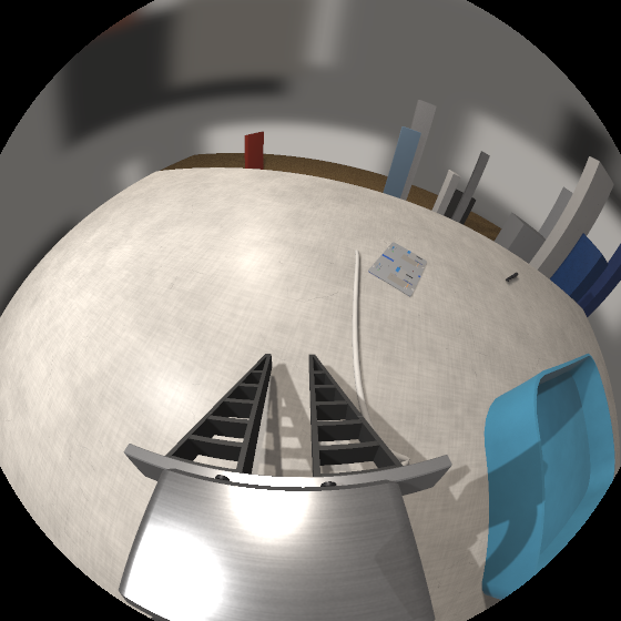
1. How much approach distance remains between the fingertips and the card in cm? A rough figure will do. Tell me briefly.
Approx. 11 centimetres.
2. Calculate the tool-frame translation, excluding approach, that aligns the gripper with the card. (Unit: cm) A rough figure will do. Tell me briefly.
Approximately 12 centimetres right and 5 centimetres up.
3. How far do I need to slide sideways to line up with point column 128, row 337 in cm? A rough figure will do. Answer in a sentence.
I'd say 15 centimetres left.
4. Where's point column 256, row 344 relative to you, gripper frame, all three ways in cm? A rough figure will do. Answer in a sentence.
3 centimetres left, 0 centimetres up and 2 centimetres forward to get there.
